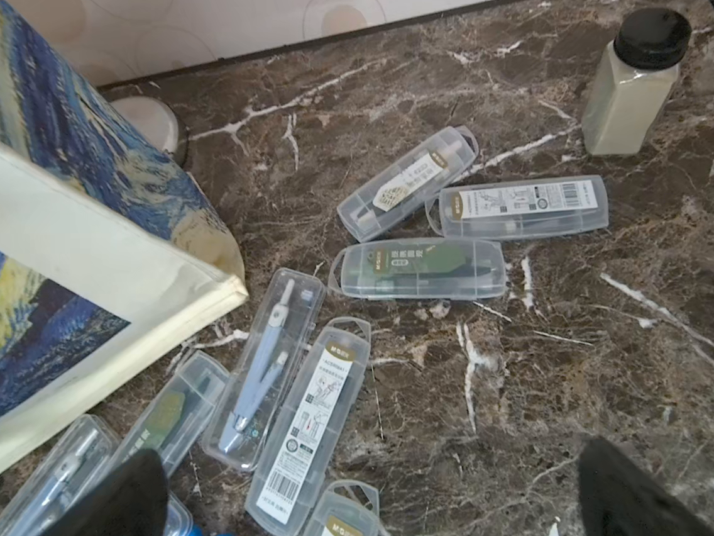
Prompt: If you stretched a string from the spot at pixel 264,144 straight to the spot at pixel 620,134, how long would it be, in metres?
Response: roughly 0.325 metres

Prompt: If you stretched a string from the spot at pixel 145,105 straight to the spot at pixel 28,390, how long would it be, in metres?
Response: roughly 0.296 metres

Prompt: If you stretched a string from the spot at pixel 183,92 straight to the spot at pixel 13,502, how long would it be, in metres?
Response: roughly 0.389 metres

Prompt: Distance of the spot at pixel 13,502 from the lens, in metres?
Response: roughly 0.337 metres

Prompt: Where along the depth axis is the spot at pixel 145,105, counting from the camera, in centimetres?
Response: roughly 46.2 centimetres

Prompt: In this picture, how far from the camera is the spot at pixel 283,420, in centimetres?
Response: roughly 31.3 centimetres

